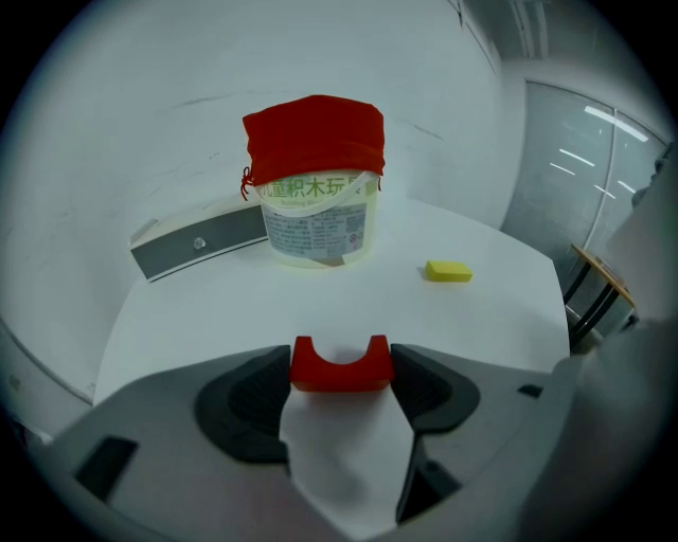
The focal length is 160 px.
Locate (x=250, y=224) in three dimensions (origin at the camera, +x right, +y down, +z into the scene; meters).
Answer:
(-0.150, -0.076, 0.245)

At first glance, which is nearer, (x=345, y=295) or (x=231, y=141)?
(x=345, y=295)

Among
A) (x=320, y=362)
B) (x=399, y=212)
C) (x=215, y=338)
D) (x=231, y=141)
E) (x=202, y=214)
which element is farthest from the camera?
(x=399, y=212)

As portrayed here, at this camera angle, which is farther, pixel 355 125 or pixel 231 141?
pixel 231 141

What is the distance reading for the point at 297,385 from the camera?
7.9 cm

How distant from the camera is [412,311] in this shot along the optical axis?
0.150 m

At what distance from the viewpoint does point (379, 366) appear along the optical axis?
0.080 m

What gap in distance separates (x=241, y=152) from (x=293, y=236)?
28.9 centimetres

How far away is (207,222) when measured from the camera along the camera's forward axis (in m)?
0.201

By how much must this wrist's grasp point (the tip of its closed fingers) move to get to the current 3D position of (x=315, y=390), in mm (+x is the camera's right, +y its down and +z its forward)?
(-24, 25, -21)

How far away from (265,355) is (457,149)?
1219mm

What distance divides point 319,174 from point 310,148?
1.01 inches

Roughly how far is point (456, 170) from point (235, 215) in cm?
118.4

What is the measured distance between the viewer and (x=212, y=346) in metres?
0.113

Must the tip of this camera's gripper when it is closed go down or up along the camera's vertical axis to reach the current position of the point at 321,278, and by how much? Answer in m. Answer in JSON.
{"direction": "up", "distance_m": 0.042}

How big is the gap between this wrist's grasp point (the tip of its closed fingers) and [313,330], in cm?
4.0

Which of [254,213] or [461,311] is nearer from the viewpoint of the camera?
[461,311]

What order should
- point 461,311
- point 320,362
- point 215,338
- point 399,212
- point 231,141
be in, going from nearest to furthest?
point 320,362
point 215,338
point 461,311
point 231,141
point 399,212

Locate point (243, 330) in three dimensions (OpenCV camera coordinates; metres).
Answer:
(-0.089, 0.057, 0.130)

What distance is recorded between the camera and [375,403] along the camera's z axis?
8.7 cm

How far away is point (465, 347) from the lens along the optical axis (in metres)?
0.113

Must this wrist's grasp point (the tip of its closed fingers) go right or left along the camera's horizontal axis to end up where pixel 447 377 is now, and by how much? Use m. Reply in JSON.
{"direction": "right", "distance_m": 0.032}

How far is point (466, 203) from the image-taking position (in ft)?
3.640

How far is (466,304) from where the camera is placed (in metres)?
0.154

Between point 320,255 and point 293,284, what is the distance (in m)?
0.047

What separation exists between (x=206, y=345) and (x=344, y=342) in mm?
127

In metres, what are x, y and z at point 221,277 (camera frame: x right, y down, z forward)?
(-0.160, 0.011, 0.190)
